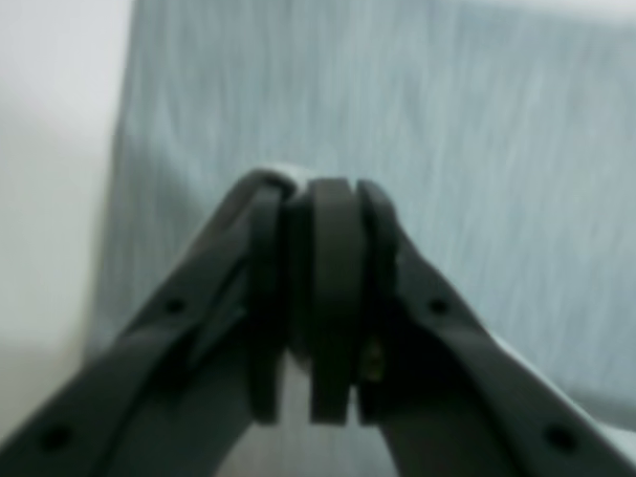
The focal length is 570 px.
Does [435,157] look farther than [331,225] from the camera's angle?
Yes

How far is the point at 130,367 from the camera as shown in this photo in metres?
0.071

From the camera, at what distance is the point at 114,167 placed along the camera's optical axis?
0.859 ft

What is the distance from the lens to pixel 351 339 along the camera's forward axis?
9.5 centimetres

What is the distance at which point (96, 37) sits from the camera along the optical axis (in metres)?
0.276

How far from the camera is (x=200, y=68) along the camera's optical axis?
11.20 inches

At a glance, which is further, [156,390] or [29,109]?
[29,109]

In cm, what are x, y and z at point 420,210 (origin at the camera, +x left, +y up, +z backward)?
(-5.2, 1.4, -29.0)

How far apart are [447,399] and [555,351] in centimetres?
23.1

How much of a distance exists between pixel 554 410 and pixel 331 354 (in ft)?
0.126

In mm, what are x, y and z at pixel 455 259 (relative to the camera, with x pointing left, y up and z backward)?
(-69, -11, -287)

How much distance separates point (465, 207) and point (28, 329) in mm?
213

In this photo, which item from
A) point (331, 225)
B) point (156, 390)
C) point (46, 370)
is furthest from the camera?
point (46, 370)

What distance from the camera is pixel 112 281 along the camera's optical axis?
0.249 m

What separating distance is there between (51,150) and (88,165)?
0.057 feet

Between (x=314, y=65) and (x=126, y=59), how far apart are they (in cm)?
9.4

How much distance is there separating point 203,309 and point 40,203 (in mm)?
199

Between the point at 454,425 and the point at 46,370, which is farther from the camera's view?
the point at 46,370

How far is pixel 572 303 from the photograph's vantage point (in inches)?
11.54

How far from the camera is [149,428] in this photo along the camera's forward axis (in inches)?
2.70

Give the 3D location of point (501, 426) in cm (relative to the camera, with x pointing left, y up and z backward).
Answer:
(-2.1, -2.2, -6.5)

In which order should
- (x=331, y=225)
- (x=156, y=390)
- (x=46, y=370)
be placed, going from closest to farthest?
(x=156, y=390), (x=331, y=225), (x=46, y=370)

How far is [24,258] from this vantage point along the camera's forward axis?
0.244 m
